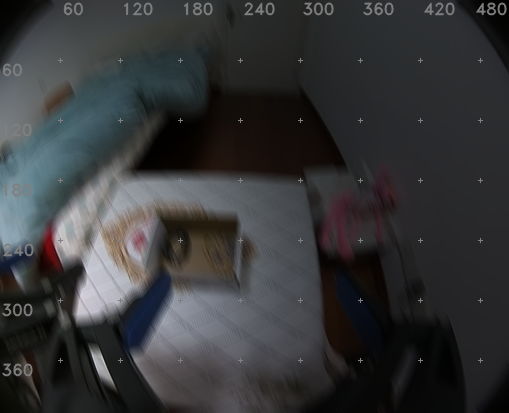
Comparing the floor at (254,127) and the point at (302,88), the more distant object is the point at (302,88).
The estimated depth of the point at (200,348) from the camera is 11 in.
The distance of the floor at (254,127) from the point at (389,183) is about 44 in.
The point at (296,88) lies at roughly 75 in from the camera.
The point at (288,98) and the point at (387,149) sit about 60 in from each other.
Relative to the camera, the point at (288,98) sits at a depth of 73 in.
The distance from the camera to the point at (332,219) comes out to 29 in.
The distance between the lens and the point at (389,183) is 27 in.
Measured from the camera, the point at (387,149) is 28 in away.
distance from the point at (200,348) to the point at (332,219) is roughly 26 in
